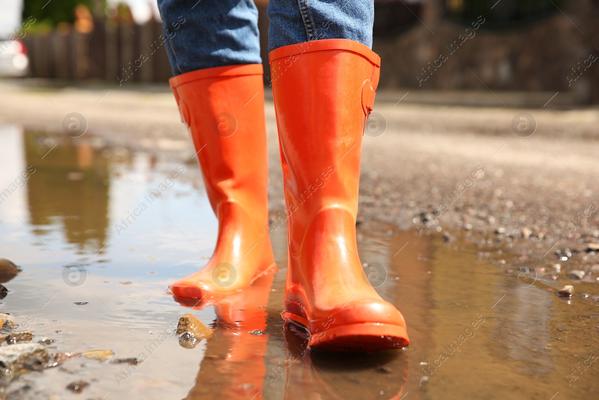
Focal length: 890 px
Query: Length of the straight line joining the boot sole at (354, 336) and the orange rubber boot at (327, 192)? Measure in m. A rough figure will do. Leave out the unit.
Result: 0.17
Query: How far is the boot sole at (354, 336) from me, looking through this camera? Measure in m. A rough figure will do. Leave out the unit.
Result: 0.91
Query: So how far is the point at (254, 81) from the boot toe at (361, 328)? Measure in m. A rough figure will do. Leave out the unit.
Result: 0.42
Query: Work out how far the small stone at (193, 327) is from the camera's viewpoint. Measure in m. A rough figure will do. Leave out the unit.
Result: 0.95
Query: For the point at (254, 81) and the orange rubber boot at (327, 192), whose distance to the camera is larger?
Result: point at (254, 81)
Query: Find the real distance, not the image one, between the point at (349, 117) and the small stone at (193, 327). Measure in m. A rough figure will do. Leave out the unit.
Result: 0.29
Query: Please estimate how far the point at (318, 2) lies from the point at (362, 17). Measure in m. A rough figure will do. Leave out the unit.
Result: 0.06
